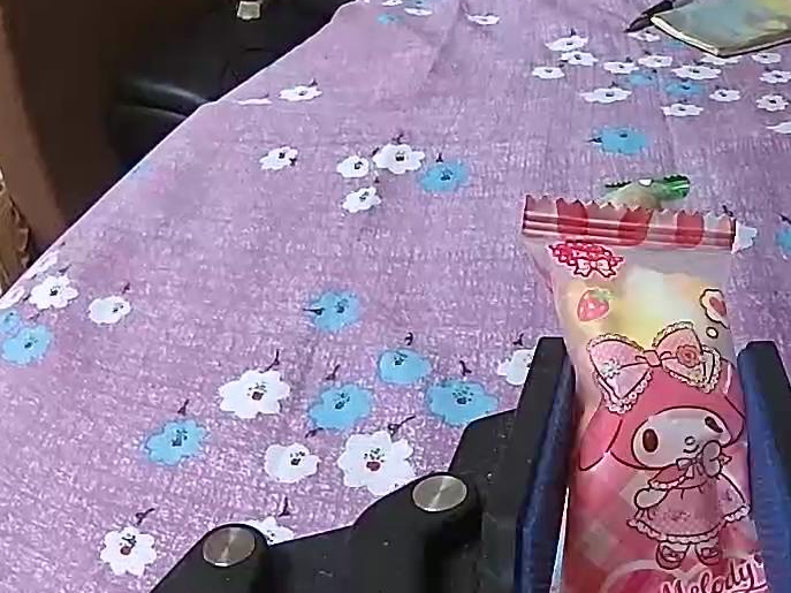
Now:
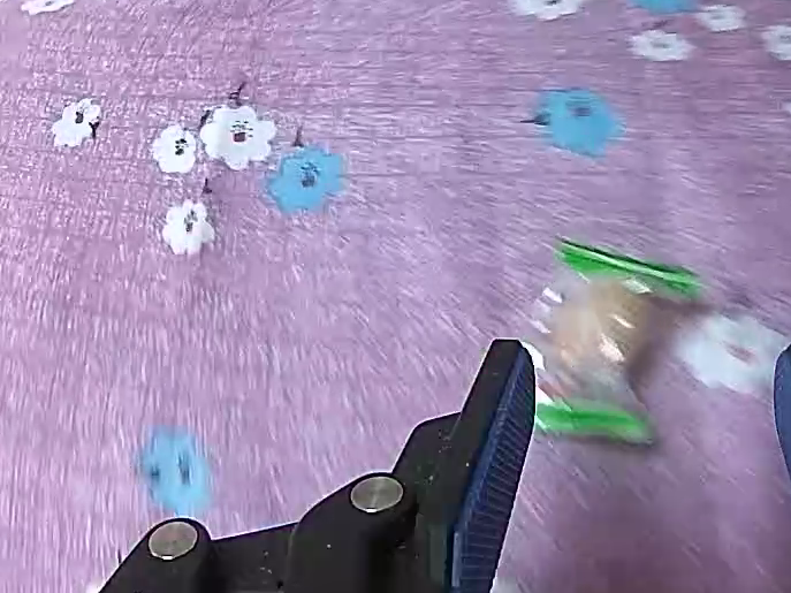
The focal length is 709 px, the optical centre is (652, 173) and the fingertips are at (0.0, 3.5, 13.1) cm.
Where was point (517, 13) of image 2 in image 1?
[585, 100]
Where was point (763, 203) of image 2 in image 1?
[746, 168]
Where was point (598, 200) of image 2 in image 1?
[634, 173]
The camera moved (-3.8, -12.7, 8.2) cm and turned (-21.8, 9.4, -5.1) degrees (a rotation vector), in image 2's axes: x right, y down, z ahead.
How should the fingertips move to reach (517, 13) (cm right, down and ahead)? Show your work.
Match in image 1: (585, 100)
Lens distortion: small
Corrected for the turn = (585, 100) rotated by (21.8, -9.4, 5.1) degrees = (468, -219)
Shift in y = -219 - 13 = -232 px
Pixels from centre = -219 - 173 = -392 px
Depth = (focal length * move down - pixels from centre * move ahead) / shift = (709 * (-12.7) - (-392) * 8.2) / (-232) = (-9004.3 - (-3214.4)) / (-232) = -5789.9 / (-232) = 25.0 cm
Right of the camera ≈ -4.9 cm
Down from the camera ≈ -5.8 cm
From the fingertips = (right, down, depth) - fingertips = (-4.9, -5.8, 25.0) - (0.0, 3.5, 13.1) = (-4.9, -9.3, 11.9) cm
Between the fingers? no
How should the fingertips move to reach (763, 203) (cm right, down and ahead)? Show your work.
Match in image 1: (746, 168)
Lens distortion: small
Corrected for the turn = (746, 168) rotated by (21.8, -9.4, 5.1) degrees = (643, -111)
Shift in y = -111 - 203 = -314 px
Pixels from centre = -111 - 173 = -284 px
Depth = (focal length * move down - pixels from centre * move ahead) / shift = (709 * (-12.7) - (-284) * 8.2) / (-314) = (-9004.3 - (-2328.8)) / (-314) = -6675.5 / (-314) = 21.3 cm
Right of the camera = (x - centre x) * depth / focal length = (763 - 652) * 21.3 / 709 = 3.3 cm
Down from the camera = (y - centre y) * depth / focal length = (203 - 173) * 21.3 / 709 = 0.9 cm
From the fingertips = (right, down, depth) - fingertips = (3.3, 0.9, 21.3) - (0.0, 3.5, 13.1) = (3.3, -2.6, 8.2) cm
Between the fingers? no
